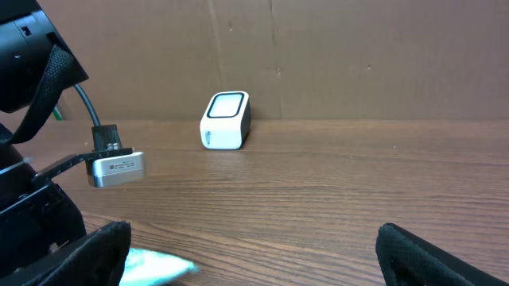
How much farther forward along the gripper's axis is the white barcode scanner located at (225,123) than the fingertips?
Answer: About 16.4 inches, forward only.
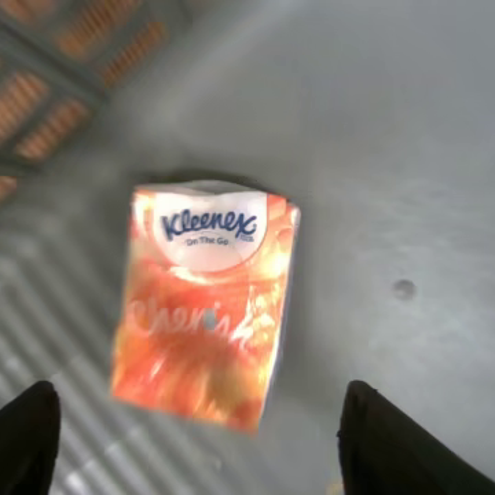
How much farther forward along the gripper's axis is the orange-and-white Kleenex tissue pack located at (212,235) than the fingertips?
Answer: About 2.5 inches, forward only.
